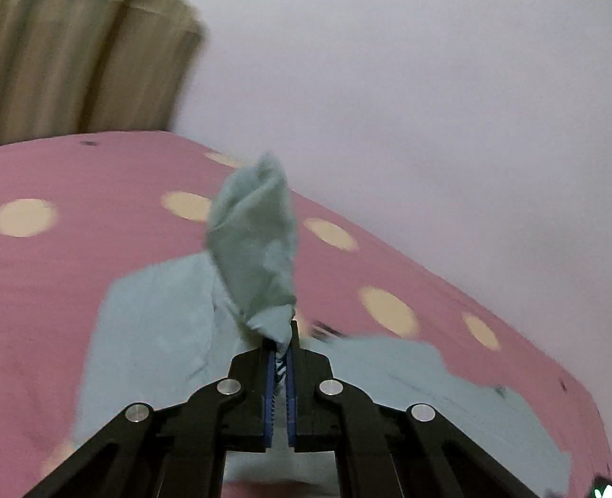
**which is nearer, the surface at (327, 431) or the surface at (265, 102)**
surface at (327, 431)

**Estimate how far from the lens the surface at (180, 74) is. Answer in millimetres. A rough figure will do.**
772

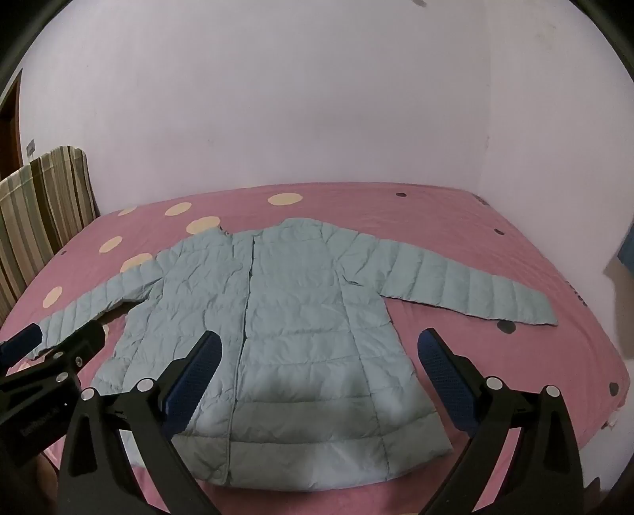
**which is nearer, the surface at (498, 178) or the surface at (294, 61)**
surface at (294, 61)

**Estimate how far from the lens the surface at (265, 209) is. Answer in millimetres. A rough figure will do.**
683

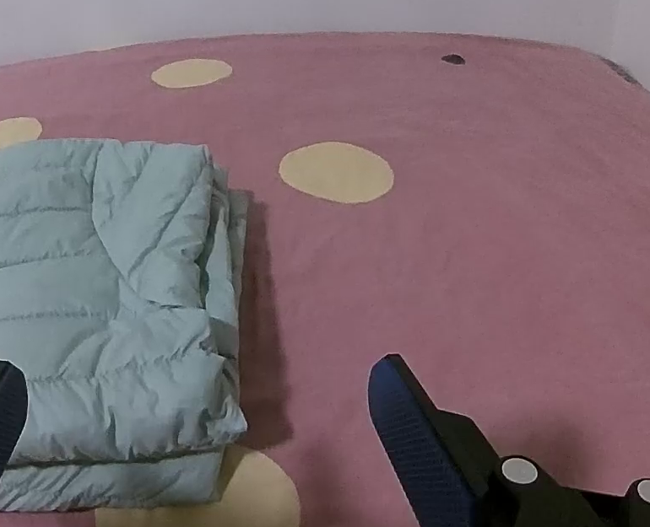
**which is nearer, the surface at (514, 475) or the surface at (546, 45)**
surface at (514, 475)

**Estimate how far from the lens the surface at (580, 361) is. Answer in millimetres. A rough figure will do.**
328

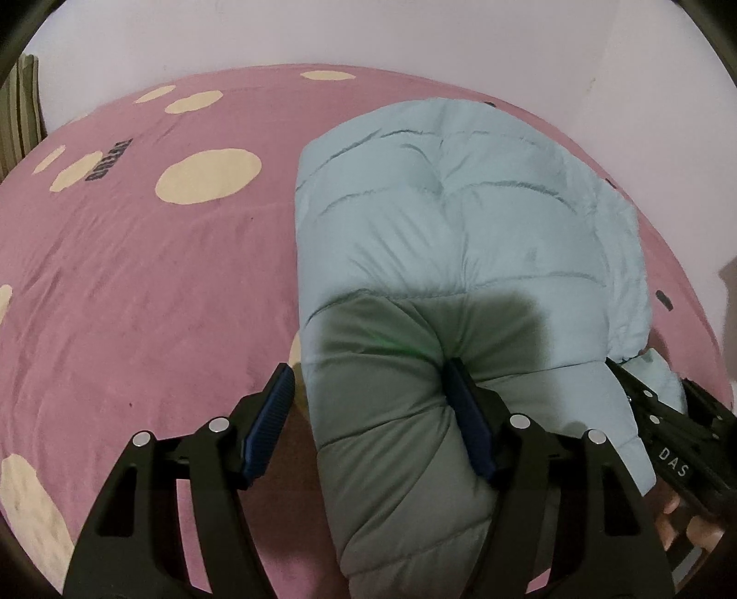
**which is nearer, the surface at (515, 98) or the surface at (317, 66)**
surface at (317, 66)

**Estimate how far from the lens the surface at (478, 390) is. Answer in millimetres. A rough figure will do.**
87

